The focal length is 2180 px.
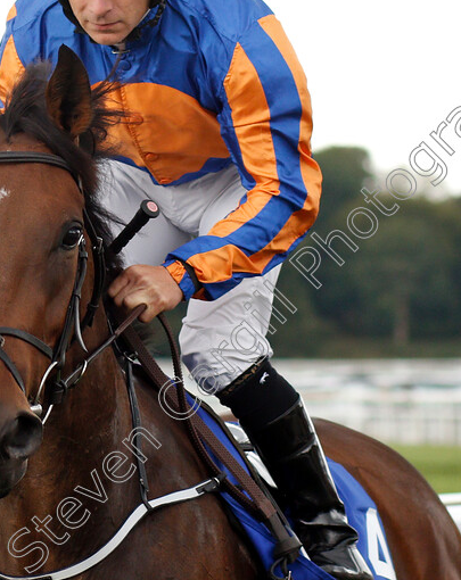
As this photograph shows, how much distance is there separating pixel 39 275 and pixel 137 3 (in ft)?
4.60

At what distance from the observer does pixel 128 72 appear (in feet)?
17.6

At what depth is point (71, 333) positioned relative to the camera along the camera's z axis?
4.01 m

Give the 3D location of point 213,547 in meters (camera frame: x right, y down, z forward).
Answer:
(-0.04, 0.54, 4.60)

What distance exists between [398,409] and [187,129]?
3035 centimetres

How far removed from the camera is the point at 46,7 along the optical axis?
545 centimetres

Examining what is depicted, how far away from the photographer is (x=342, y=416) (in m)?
36.2

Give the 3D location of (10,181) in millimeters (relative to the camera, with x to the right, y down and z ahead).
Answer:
(-395, -195, 3915)

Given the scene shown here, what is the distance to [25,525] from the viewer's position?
14.1ft

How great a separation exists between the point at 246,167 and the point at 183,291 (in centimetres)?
62

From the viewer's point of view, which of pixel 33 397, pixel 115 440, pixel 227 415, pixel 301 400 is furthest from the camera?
pixel 227 415

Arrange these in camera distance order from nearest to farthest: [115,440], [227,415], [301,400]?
[115,440] < [301,400] < [227,415]

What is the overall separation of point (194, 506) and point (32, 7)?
5.02 feet

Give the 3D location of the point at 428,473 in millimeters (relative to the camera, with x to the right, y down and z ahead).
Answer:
(2420, 2247, 26776)

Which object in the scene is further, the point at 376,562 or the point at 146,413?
the point at 376,562

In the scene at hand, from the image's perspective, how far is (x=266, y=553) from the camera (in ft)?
16.0

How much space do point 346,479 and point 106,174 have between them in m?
1.49

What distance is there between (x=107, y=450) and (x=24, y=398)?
916 mm

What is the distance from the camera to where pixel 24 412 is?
349cm

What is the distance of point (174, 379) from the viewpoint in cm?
492

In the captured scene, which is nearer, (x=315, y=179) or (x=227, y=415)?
(x=315, y=179)

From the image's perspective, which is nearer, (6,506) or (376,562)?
(6,506)

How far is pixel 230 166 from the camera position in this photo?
5731 mm
